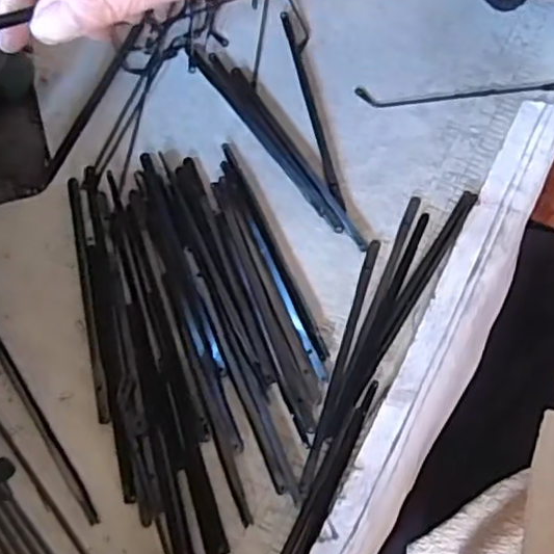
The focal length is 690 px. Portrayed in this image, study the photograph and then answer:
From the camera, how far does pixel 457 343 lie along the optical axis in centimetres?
26.2

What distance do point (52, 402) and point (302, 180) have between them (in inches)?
5.16

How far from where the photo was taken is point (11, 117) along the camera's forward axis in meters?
0.298

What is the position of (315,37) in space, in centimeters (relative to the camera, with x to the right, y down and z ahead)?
(1.7, -10.7, 31.3)

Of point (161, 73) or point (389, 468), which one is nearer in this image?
point (389, 468)

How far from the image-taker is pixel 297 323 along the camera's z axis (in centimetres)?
26.7

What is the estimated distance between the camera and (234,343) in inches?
10.33

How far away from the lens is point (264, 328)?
26.5 cm

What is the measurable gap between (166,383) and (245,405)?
0.030 metres

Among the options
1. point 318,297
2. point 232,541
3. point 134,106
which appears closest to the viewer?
point 232,541

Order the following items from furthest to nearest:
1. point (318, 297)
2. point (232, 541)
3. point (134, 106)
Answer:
point (134, 106) > point (318, 297) > point (232, 541)

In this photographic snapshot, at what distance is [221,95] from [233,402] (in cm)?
13.4

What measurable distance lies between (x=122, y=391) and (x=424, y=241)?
131 mm

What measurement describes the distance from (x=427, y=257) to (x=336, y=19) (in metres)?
0.121

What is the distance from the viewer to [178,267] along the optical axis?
272 millimetres

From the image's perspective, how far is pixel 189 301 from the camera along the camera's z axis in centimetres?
26.7

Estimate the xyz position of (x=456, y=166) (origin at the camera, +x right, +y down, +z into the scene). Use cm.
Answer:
(7.5, -4.6, 28.9)

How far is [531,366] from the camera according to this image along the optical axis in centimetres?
40.1

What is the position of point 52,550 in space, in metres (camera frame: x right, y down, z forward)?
(-0.079, 0.096, 0.242)

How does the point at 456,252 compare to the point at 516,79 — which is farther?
the point at 516,79

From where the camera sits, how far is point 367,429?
0.250 meters

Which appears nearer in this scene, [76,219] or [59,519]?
[59,519]

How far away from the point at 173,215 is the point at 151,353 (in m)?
0.058
